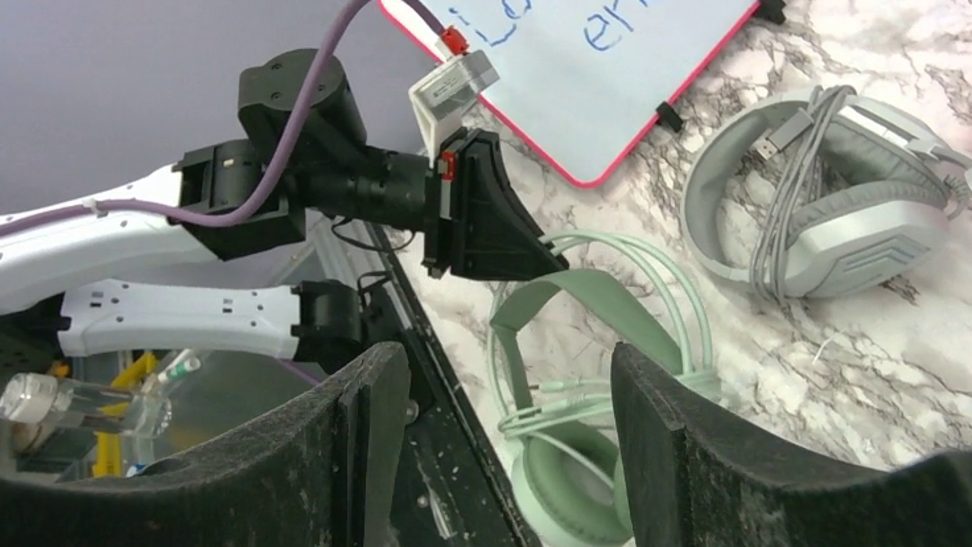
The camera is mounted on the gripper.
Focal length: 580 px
Prompt: To bring the mint-green headset to the grey-white headphones, is the motion to the right or to the left in the image?
Response: right

Prompt: The mint-green headset doesn't move. Which direction in the frame, up or down, does the grey-white headphones have to travel to reach it?
Response: down

